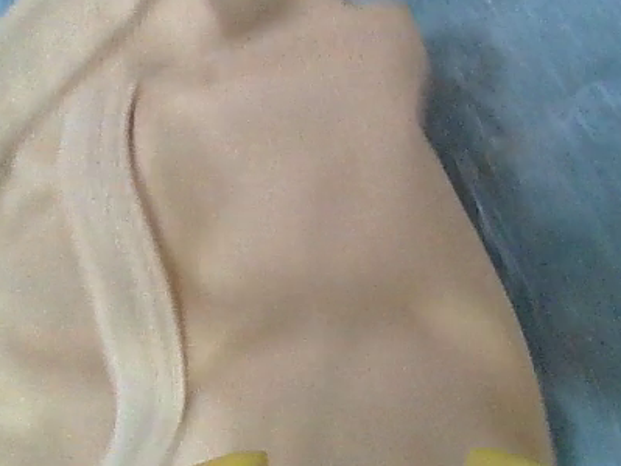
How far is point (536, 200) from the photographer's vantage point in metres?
0.099

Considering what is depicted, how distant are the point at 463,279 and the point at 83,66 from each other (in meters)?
0.094

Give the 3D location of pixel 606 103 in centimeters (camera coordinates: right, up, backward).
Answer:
(4.5, 2.0, -9.0)

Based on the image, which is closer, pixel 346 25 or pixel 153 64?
pixel 346 25

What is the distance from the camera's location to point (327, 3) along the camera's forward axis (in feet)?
0.349

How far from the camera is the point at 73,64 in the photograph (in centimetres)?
13.7

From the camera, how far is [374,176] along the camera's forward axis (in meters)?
0.095

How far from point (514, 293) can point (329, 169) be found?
3.9cm

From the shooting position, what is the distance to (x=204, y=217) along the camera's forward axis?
0.381ft

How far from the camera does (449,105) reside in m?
0.102

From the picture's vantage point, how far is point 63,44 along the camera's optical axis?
13.8 centimetres

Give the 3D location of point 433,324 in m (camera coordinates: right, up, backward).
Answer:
(0.020, -0.015, -0.095)

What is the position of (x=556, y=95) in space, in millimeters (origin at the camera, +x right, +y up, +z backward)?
(39, 22, -94)

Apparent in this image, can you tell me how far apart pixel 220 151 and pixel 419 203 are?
0.128 ft

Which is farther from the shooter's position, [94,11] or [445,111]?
[94,11]

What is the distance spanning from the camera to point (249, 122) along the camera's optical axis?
10.8cm

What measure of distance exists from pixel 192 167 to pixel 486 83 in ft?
0.182

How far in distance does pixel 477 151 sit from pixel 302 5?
4.0 centimetres

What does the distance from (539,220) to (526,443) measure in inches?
1.43

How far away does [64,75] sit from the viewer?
5.47 inches

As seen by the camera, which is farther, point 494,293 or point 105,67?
point 105,67
